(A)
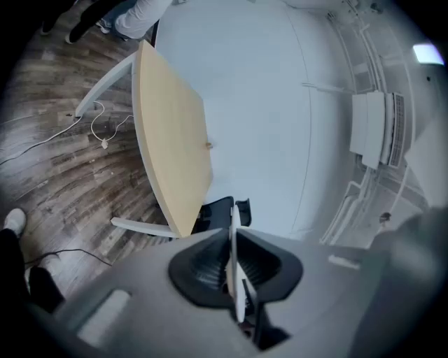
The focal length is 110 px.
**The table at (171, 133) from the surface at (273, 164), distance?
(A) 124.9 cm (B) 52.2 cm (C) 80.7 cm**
A

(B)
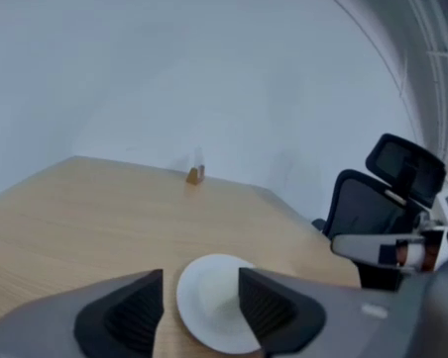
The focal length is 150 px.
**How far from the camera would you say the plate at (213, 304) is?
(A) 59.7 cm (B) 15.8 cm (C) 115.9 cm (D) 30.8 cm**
B

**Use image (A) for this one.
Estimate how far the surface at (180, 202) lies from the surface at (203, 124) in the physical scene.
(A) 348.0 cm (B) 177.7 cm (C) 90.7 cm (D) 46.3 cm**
C

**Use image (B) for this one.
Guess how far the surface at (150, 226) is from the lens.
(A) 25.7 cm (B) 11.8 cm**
A

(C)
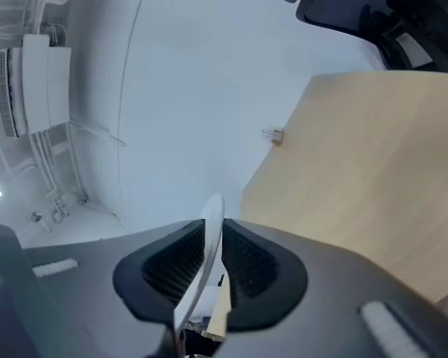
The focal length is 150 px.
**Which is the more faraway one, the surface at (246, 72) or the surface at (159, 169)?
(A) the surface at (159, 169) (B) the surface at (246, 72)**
A

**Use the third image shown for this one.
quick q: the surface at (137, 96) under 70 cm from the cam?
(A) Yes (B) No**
B

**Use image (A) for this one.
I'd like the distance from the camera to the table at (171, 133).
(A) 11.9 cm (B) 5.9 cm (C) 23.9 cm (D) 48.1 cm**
D

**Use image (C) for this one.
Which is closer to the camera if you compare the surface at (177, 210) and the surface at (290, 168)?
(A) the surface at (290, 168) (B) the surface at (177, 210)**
A

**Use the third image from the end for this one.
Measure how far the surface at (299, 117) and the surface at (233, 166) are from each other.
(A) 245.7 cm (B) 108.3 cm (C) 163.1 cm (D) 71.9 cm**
B

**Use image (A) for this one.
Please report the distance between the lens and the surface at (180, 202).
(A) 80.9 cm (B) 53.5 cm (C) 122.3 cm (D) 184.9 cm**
B

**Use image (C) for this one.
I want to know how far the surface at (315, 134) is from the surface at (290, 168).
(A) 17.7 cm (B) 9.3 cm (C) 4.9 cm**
A

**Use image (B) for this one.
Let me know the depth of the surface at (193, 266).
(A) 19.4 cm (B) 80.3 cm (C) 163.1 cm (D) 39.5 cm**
A

